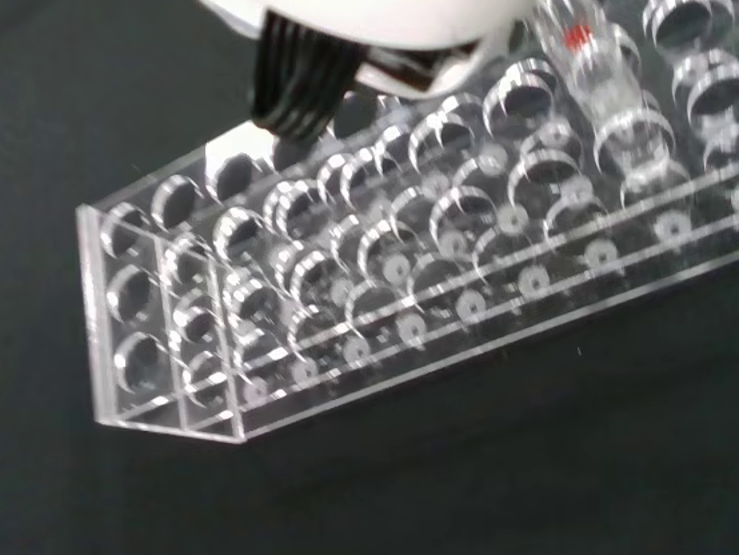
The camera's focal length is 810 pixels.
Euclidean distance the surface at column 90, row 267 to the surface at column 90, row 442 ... 12 cm.
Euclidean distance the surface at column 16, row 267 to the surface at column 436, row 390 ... 24 cm.
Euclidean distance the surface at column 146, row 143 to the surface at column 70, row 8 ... 11 cm.
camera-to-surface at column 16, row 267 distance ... 41 cm.
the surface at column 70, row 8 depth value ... 44 cm.
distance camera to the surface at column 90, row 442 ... 36 cm.
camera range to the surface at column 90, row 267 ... 28 cm.
